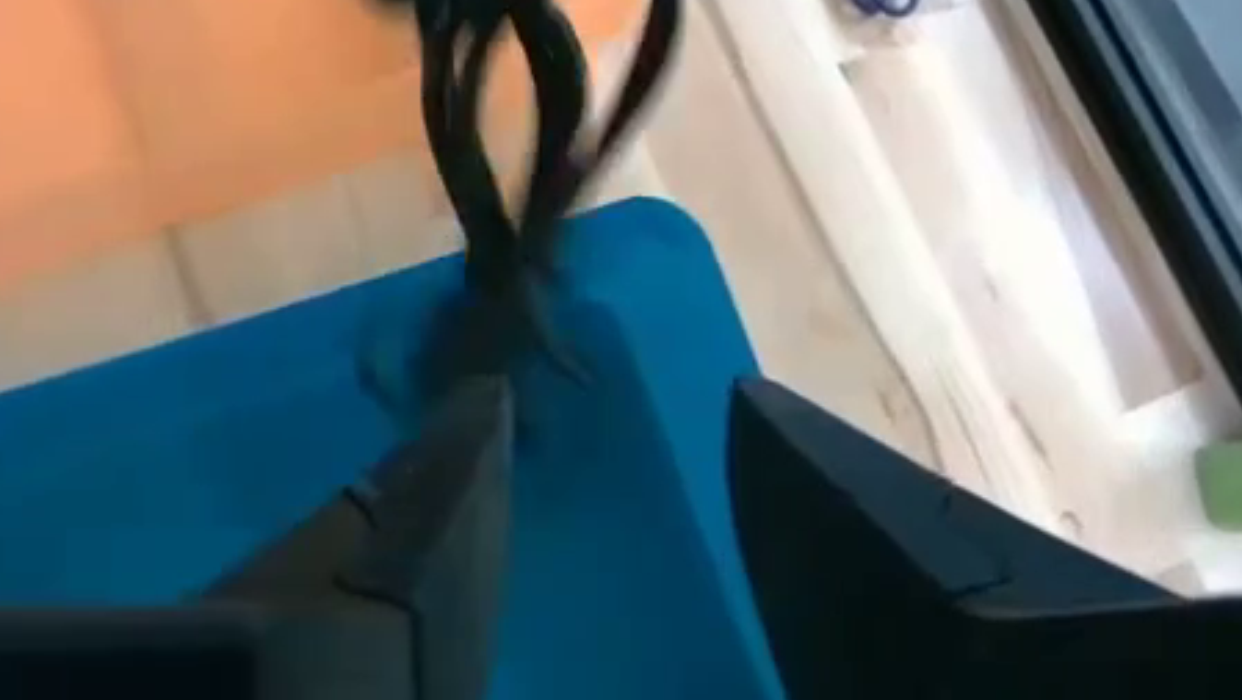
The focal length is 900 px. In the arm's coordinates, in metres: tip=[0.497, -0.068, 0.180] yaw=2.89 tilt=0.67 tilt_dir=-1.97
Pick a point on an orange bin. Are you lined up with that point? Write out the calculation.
Orange bin: pixel (34, 42)
Where the gripper would land if lowered vertically: (514, 508)
Offset right in the picture ≈ -0.165 m
Offset up in the picture ≈ 0.148 m
Picture right, in the arm's axes = (cos(yaw), sin(yaw)) = (cos(2.89), sin(2.89)) = (-0.969, 0.249)
Picture up, in the arm's axes = (-sin(yaw), cos(yaw)) = (-0.249, -0.969)
Move = offset right × picture right + offset up × picture up = -0.165 × (-0.969, 0.249) + 0.148 × (-0.249, -0.969) = (0.123, -0.184) m
New position = tip + move = (0.497, -0.068) + (0.123, -0.184) = (0.620, -0.252) m
Length of the move = √(0.123² + (-0.184)²) = 0.221 m
Lined up (within 0.02 m)? 0.221 ≥ 0.02, so no
